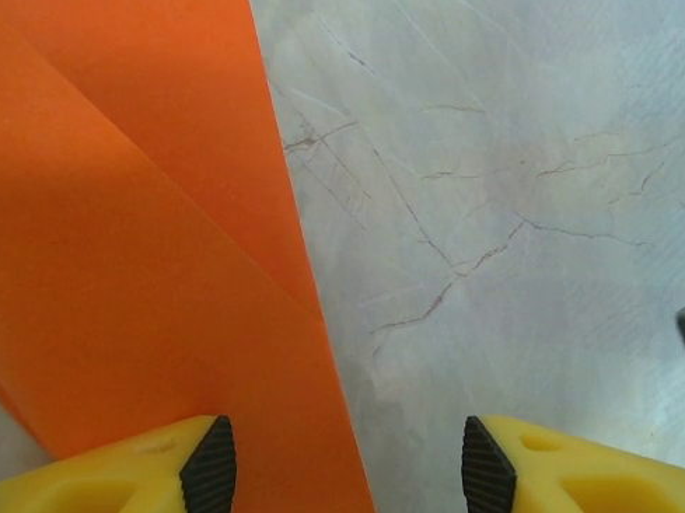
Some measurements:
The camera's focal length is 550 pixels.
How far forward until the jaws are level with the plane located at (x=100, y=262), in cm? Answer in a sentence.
The forward distance from the fingertips along the tool axis to the plane located at (x=100, y=262) is 0.5cm.
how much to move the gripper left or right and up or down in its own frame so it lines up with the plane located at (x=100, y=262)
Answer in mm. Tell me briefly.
You'd move 38mm to the left and 32mm up.
